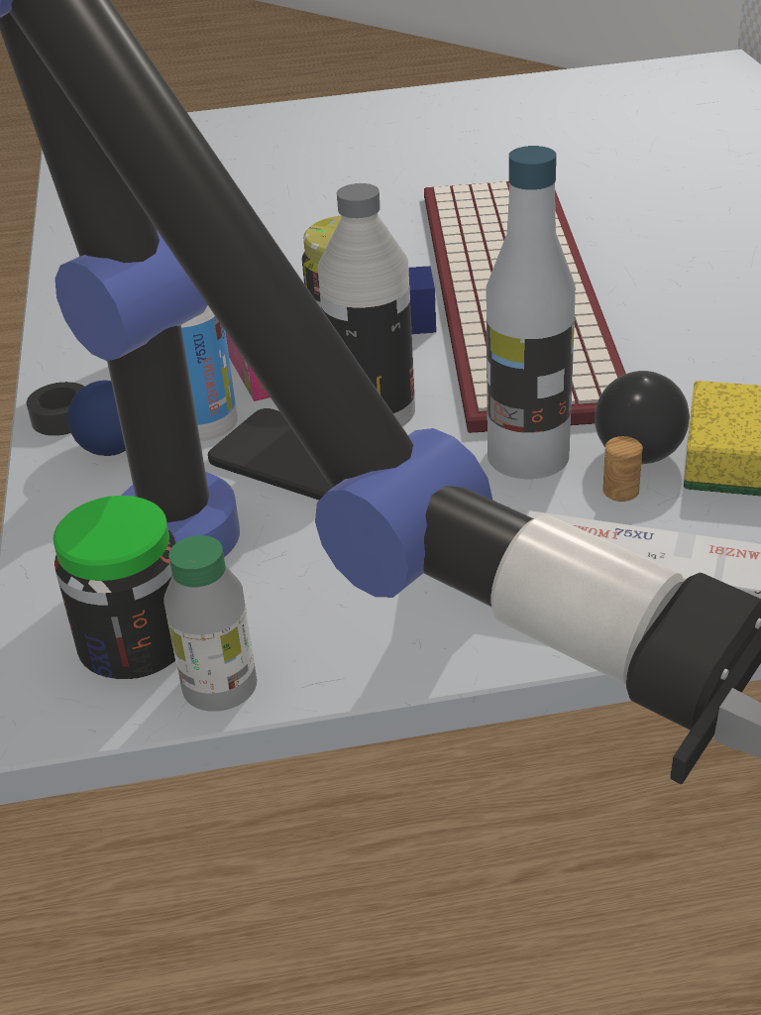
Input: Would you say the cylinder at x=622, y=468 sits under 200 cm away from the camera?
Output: Yes.
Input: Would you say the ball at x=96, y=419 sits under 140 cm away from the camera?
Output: Yes.
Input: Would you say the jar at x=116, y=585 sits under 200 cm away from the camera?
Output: Yes.
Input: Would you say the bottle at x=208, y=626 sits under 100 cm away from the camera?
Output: Yes.
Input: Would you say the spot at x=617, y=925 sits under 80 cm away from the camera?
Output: No.
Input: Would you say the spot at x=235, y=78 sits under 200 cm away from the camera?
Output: No.
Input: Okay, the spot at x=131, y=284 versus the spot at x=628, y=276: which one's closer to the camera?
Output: The spot at x=131, y=284 is closest.
